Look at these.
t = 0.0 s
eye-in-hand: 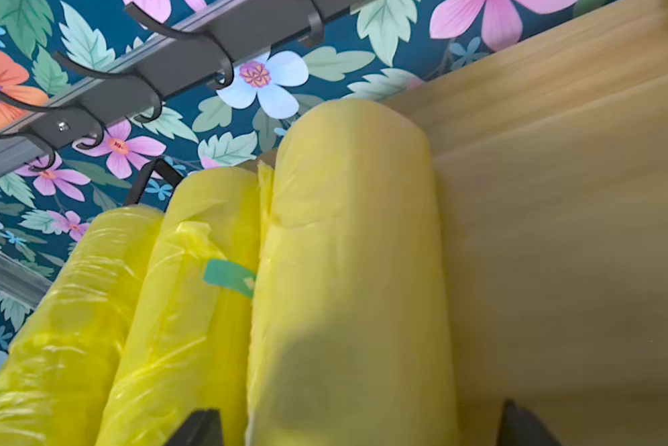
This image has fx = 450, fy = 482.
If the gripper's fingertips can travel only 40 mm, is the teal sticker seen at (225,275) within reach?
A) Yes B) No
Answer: B
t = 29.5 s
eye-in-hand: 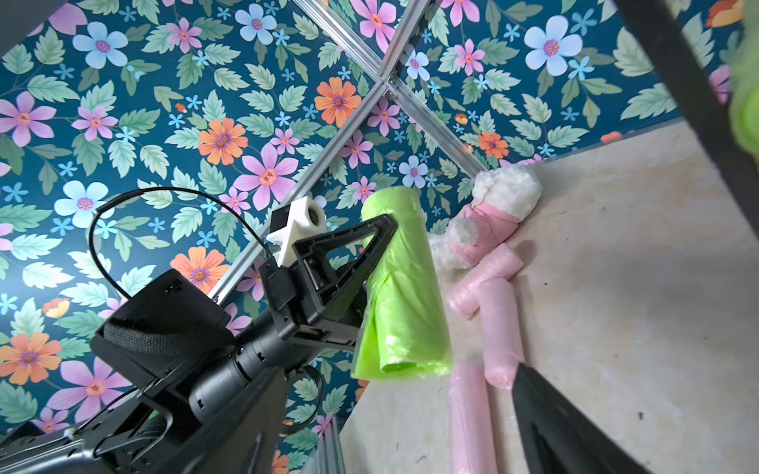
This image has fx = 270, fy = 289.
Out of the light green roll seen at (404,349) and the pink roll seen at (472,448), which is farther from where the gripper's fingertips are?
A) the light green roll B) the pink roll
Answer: B
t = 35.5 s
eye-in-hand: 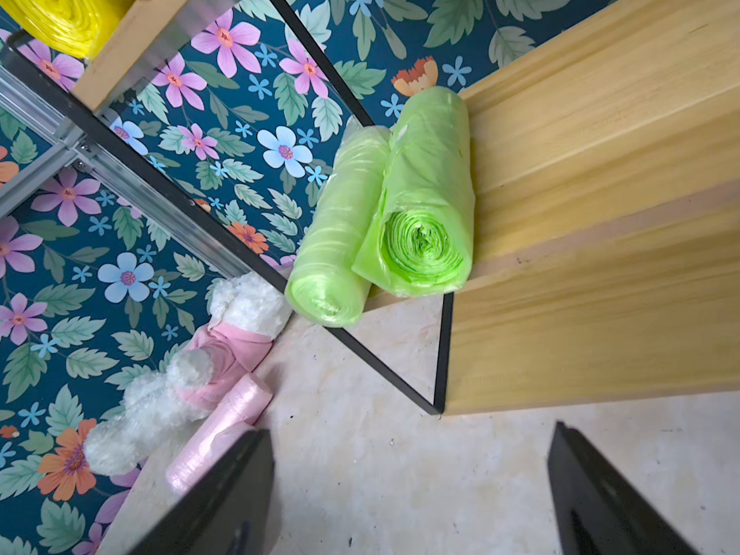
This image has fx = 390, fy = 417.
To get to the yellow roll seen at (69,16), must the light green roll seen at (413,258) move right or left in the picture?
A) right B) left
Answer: B
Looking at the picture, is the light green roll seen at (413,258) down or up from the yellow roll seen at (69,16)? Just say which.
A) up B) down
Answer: B
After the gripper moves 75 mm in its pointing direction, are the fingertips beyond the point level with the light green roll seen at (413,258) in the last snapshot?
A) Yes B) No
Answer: B
